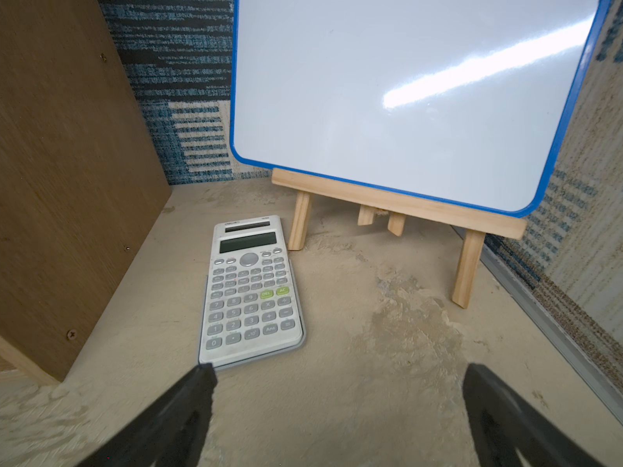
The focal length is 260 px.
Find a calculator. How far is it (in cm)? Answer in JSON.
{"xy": [251, 325], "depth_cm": 21.6}
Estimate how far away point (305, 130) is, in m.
0.255
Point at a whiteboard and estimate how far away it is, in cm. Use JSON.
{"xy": [420, 98], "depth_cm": 21.7}
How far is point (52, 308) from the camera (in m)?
0.187
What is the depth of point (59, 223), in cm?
19.6
